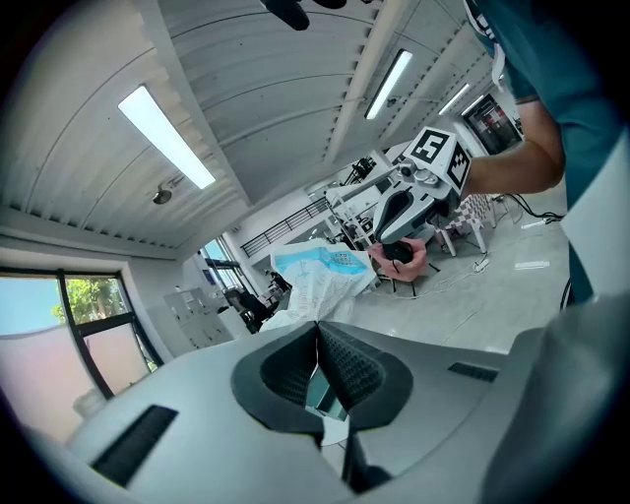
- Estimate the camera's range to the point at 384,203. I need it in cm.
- 24.4 cm
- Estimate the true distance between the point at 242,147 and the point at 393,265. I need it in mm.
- 2902 mm
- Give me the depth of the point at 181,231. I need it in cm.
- 246.6 cm
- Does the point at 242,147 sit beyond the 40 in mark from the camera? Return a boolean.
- true
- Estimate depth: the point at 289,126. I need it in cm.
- 196.6 cm
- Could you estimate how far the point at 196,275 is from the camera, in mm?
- 3291 mm
